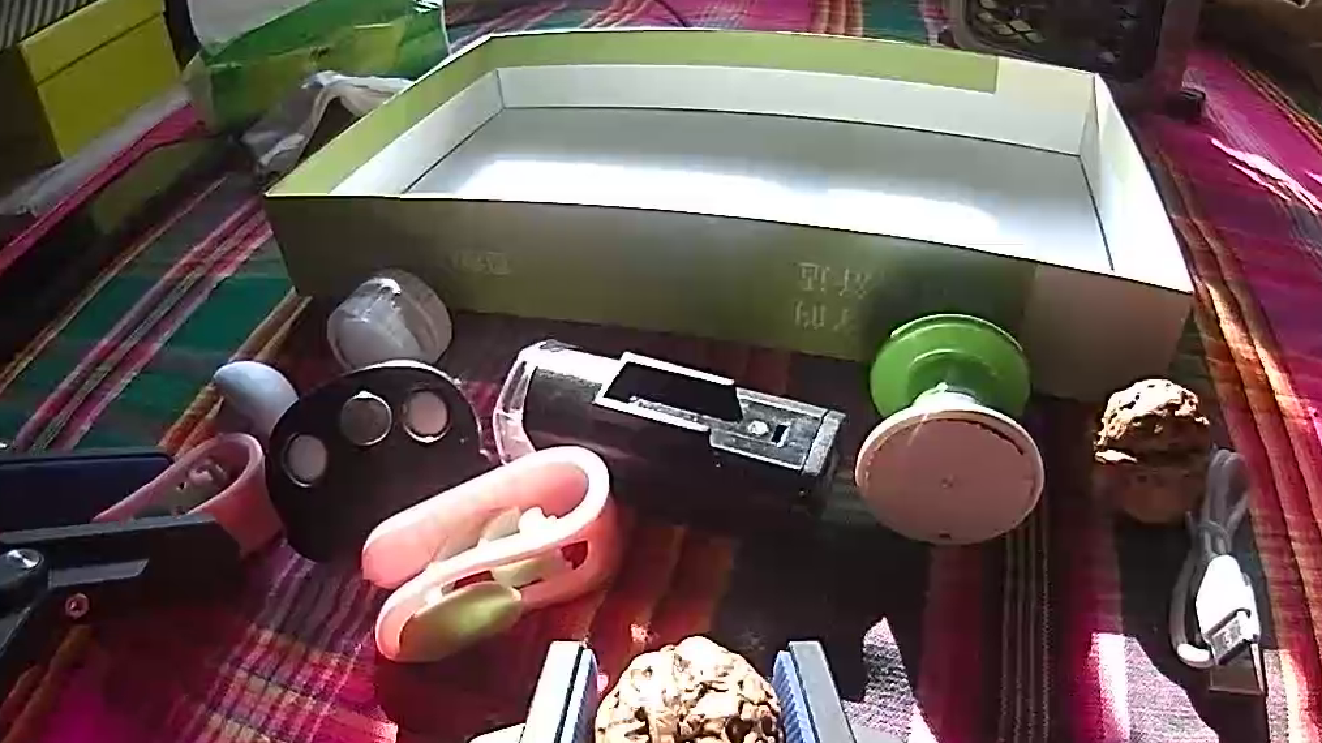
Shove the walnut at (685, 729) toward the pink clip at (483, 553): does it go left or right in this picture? left
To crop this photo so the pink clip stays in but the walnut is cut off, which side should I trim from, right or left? right
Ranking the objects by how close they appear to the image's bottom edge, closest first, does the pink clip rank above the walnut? no
